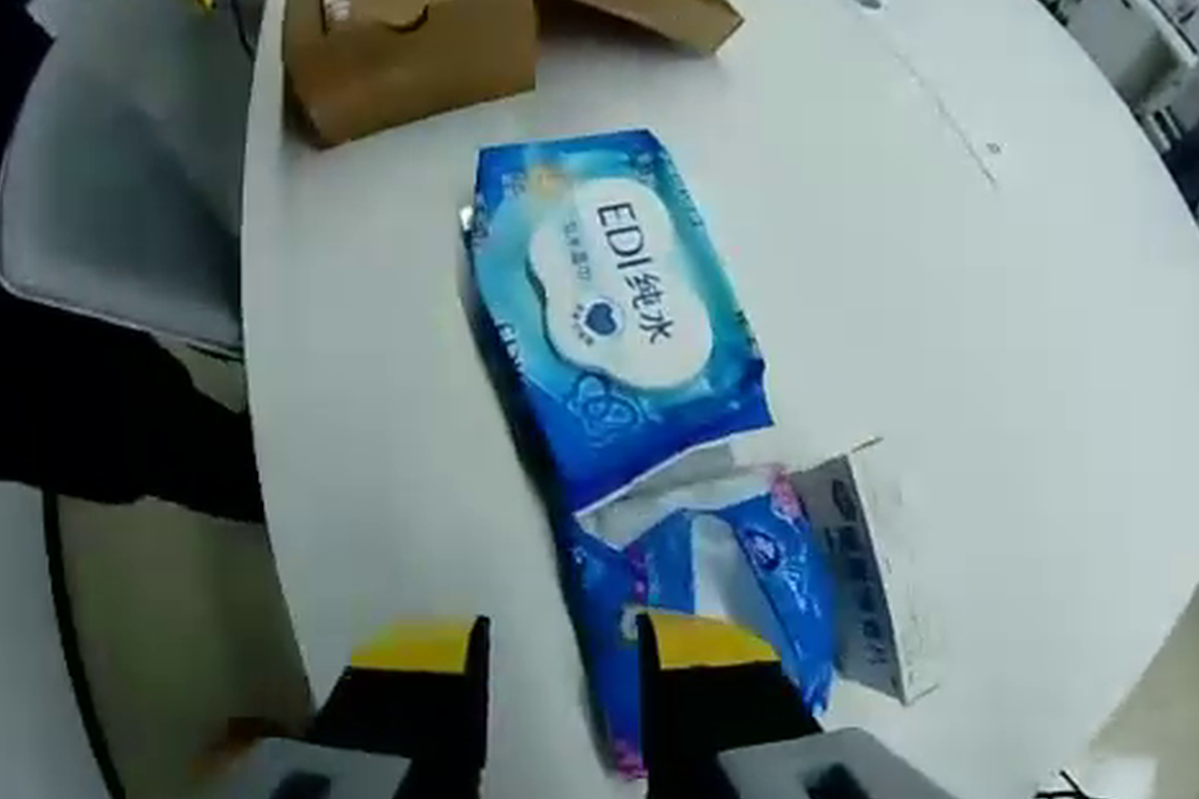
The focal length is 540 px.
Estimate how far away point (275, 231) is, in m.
0.306
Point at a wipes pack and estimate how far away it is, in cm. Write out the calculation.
Pixel: (621, 326)
Endpoints: (500, 343), (717, 257)
Size in pixels = √((717 − 500)² + (343 − 257)²) = 233 px
True size ≈ 11.2 cm
Distance = focal length × true size / size in pixels = 540 × 11.2 / 233 = 26.0 cm
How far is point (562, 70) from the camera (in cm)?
34.3
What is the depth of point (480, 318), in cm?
28.4
